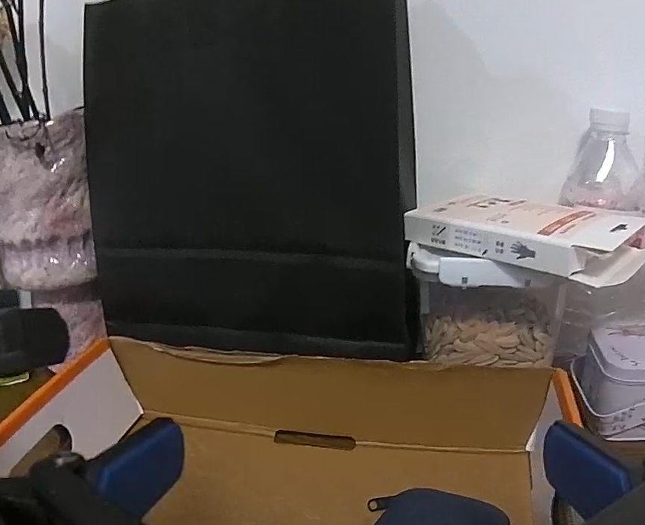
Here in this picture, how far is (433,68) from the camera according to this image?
433 millimetres

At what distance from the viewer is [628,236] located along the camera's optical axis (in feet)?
1.017

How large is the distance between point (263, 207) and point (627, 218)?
0.259m

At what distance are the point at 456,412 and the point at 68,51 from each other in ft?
1.652

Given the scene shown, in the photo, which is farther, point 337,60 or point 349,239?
point 349,239

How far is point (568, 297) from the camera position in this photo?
38.5 centimetres

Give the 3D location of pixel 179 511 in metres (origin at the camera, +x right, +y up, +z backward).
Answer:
(-0.093, -0.156, -0.319)

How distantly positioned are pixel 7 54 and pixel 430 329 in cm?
44.6

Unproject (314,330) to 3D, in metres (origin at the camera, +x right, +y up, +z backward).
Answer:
(-0.006, -0.050, -0.404)

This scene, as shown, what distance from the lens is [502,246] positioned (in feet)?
1.124

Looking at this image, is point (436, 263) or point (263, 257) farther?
point (263, 257)

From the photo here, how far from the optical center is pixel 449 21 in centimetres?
41.7

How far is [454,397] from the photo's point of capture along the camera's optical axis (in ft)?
1.133

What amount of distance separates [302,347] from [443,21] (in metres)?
0.285

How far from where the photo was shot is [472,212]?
38.6cm

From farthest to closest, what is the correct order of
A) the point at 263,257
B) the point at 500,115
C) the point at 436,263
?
1. the point at 500,115
2. the point at 263,257
3. the point at 436,263

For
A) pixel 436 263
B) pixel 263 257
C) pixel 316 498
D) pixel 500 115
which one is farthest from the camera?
pixel 500 115

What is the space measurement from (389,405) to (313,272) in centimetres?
10.5

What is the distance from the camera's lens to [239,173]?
38.3 centimetres

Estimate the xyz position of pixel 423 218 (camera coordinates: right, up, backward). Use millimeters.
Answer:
(70, 31, -384)

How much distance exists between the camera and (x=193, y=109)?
0.379 meters

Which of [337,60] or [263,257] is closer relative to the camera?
[337,60]

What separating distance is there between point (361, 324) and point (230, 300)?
0.102 m
